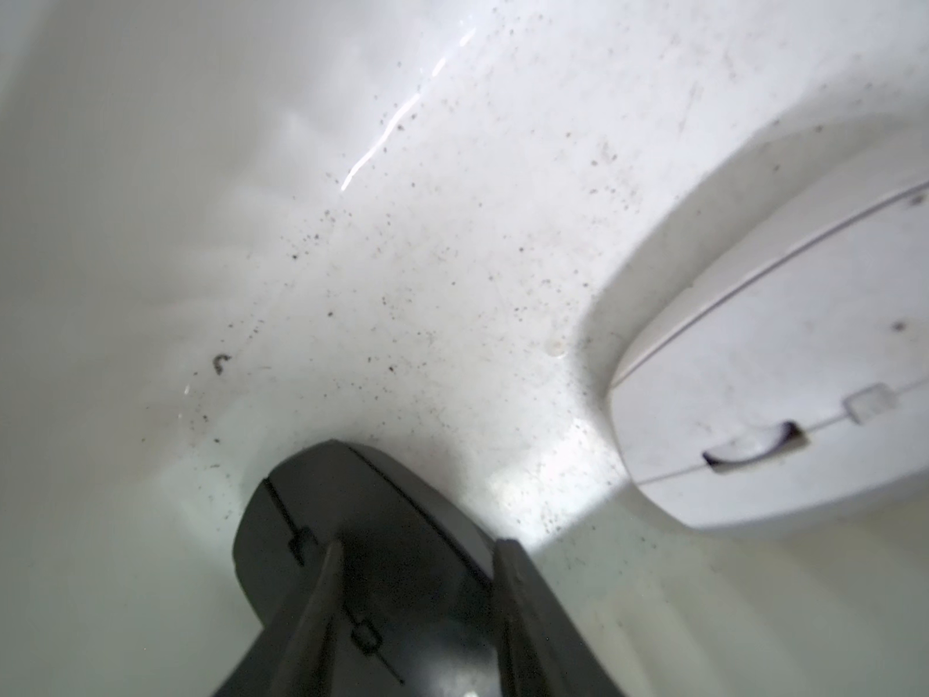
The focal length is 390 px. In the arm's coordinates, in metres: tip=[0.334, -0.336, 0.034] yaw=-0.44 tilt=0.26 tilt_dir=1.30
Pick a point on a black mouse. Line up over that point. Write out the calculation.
Black mouse: pixel (393, 530)
Going straight down, the gripper lands at: (422, 559)
Offset right in the image ≈ -0.007 m
Offset up in the image ≈ 0.006 m
Image right, in the arm's axes = (cos(yaw), sin(yaw)) = (cos(-0.44), sin(-0.44)) = (0.905, -0.426)
Image up, in the arm's axes = (-sin(yaw), cos(yaw)) = (0.426, 0.905)
Move = offset right · image right + offset up · image up = -0.007 · (0.905, -0.426) + 0.006 · (0.426, 0.905) = (-0.004, 0.008) m
Goal = tip + move = (0.334, -0.336) + (-0.004, 0.008) = (0.330, -0.328) m
Distance to move = √((-0.004)² + 0.008²) = 0.009 m
Lined up already (within 0.02 m)? 0.009 < 0.02, so yes
